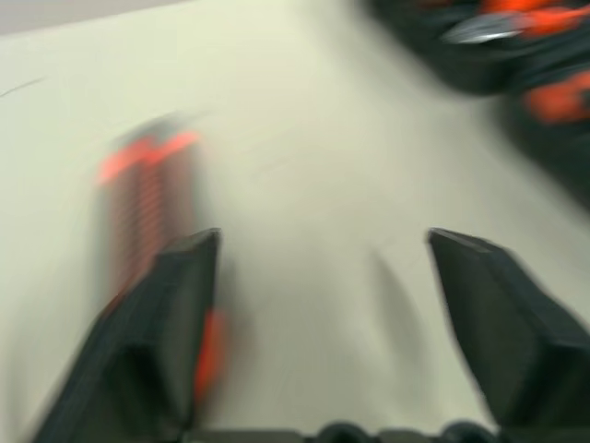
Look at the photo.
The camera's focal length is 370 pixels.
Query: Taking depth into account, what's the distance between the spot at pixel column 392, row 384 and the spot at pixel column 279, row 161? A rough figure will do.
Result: 11 cm.
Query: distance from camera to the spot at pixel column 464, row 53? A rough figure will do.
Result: 20 cm.
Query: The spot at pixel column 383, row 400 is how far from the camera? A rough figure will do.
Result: 12 cm.
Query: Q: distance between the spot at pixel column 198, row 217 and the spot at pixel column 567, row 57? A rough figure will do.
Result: 21 cm.
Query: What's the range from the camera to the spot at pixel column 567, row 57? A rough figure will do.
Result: 20 cm.
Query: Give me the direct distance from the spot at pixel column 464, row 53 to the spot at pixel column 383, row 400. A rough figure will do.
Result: 18 cm.
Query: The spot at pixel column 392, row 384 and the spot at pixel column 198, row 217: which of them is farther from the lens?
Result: The spot at pixel column 198, row 217.
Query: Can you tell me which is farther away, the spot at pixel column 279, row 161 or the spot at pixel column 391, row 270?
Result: The spot at pixel column 279, row 161.
